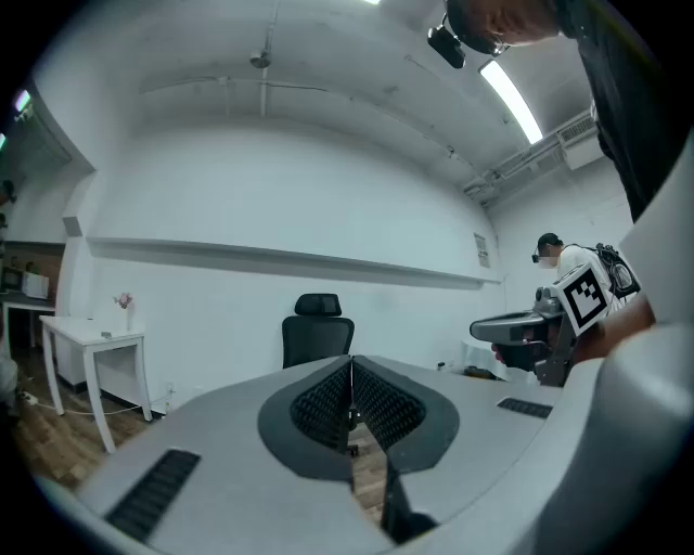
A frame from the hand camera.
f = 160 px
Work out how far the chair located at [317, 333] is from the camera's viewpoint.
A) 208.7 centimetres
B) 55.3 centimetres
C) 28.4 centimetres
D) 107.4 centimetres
D
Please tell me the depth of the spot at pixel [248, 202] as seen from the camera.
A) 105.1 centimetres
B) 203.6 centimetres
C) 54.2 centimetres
A
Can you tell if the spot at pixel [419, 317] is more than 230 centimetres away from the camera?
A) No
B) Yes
A
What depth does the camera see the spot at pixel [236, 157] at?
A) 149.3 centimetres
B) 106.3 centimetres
B
